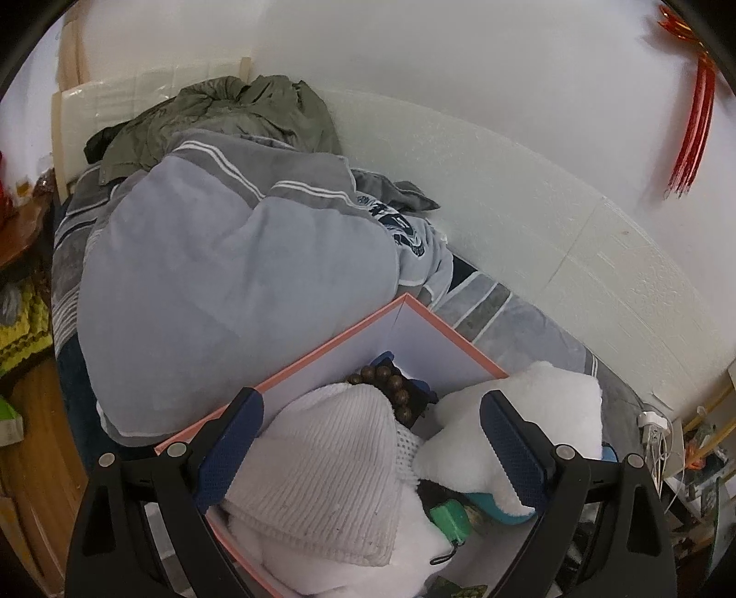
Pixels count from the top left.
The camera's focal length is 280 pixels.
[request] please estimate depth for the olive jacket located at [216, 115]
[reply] 665 mm
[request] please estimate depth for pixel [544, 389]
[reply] 201 mm
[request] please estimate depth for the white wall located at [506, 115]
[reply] 469 mm
